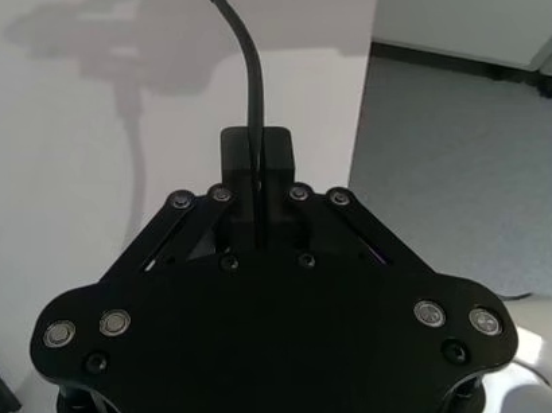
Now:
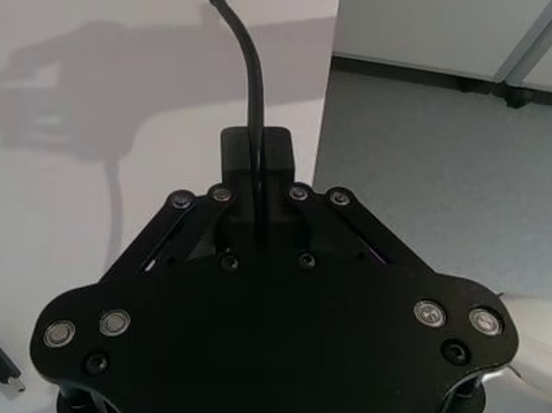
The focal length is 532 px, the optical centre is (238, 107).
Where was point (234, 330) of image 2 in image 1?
on the gripper
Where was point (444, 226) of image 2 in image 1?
[470, 219]
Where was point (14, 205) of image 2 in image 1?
[19, 214]
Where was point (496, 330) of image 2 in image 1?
on the gripper
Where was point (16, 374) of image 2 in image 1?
[16, 408]
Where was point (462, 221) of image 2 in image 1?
[489, 214]
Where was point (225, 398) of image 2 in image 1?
on the gripper
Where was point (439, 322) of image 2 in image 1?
on the gripper
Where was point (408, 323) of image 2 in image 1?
on the gripper
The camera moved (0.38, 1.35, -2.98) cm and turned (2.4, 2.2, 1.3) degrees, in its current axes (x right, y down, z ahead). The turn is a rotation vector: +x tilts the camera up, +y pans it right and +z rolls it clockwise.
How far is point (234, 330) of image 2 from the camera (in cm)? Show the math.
Same point in image 1: it moves with the camera, so can't triangulate
Depth ≈ 10.7 cm
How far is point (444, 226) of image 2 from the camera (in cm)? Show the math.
Same point in image 1: (470, 219)
Lens distortion: small
Without the rotation = (470, 219) rotated by (-2.4, -2.2, -1.3) degrees = (451, 235)
Shift in y = 235 - 226 = 9 px, too small to triangulate
Depth ≈ 115.9 cm
